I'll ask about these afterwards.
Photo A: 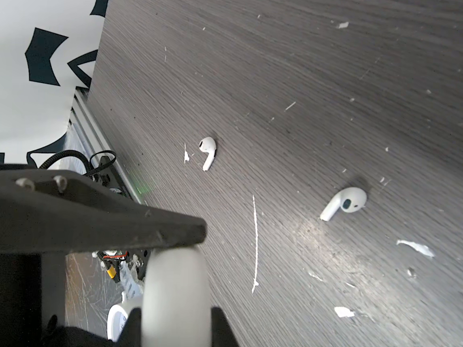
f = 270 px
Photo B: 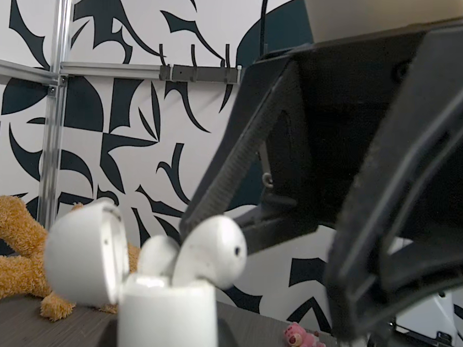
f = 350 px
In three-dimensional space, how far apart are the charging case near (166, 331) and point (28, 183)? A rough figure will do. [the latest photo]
93cm

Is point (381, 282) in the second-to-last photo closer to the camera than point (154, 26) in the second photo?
yes

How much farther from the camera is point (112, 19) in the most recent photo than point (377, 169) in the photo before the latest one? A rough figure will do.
64cm

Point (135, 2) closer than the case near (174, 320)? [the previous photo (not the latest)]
no

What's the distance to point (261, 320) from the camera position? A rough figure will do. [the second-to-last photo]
24cm

